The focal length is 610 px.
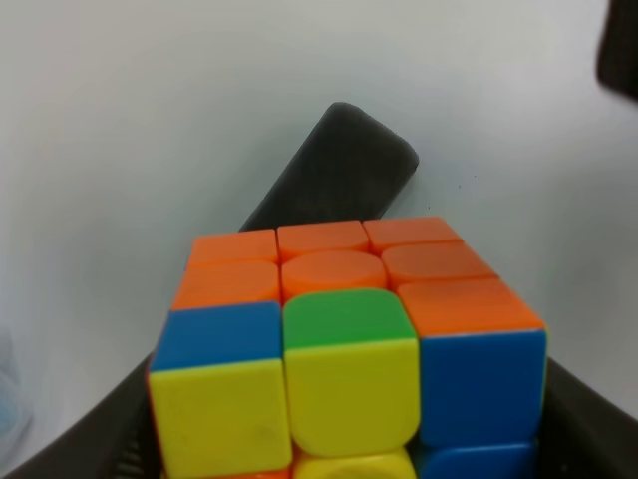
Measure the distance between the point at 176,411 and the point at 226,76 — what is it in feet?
0.97

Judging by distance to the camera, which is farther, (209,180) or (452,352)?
(209,180)

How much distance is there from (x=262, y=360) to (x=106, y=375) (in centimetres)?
27.4

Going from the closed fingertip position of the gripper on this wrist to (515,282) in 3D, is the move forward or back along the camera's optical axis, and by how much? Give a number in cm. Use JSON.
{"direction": "forward", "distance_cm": 20.5}

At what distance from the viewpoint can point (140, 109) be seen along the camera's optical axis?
0.35 metres

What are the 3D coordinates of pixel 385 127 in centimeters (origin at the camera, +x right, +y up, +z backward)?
(3.3, 6.0, -32.1)

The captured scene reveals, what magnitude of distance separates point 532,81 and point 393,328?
11.69 inches

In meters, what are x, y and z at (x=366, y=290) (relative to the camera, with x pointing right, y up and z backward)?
(0.007, -0.008, -0.096)

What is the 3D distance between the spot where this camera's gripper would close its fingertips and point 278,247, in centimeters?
2.9

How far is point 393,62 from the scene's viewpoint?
0.35 metres

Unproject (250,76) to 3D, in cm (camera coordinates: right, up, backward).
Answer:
(-4.1, 9.4, -34.9)

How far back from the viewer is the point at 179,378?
78 millimetres

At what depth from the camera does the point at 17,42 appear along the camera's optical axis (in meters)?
0.36

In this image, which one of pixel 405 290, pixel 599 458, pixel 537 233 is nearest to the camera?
pixel 599 458

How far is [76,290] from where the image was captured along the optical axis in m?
0.33

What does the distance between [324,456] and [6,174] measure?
32.1 cm

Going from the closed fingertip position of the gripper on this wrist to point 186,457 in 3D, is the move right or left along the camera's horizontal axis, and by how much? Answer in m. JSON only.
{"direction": "left", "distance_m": 0.021}

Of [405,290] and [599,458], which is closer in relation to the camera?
[599,458]

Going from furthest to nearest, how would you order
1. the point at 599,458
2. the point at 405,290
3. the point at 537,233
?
the point at 537,233
the point at 405,290
the point at 599,458

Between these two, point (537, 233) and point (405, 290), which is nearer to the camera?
point (405, 290)

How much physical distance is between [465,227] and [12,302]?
0.25 meters

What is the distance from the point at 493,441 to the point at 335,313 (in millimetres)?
28

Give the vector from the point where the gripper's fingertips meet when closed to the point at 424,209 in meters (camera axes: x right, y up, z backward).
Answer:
(0.052, 0.045, -0.213)

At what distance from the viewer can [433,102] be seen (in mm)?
342

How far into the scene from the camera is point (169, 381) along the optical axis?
78 millimetres

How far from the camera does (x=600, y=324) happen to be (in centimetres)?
32.0

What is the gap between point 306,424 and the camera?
84 millimetres
